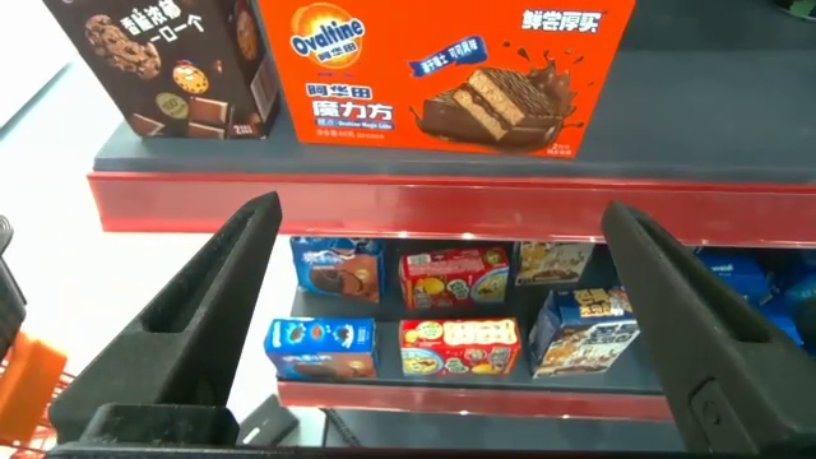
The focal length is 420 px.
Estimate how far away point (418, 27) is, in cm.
18.4
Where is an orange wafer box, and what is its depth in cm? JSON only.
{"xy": [445, 77], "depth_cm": 20.0}
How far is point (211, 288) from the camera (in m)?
0.087
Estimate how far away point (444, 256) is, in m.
0.545
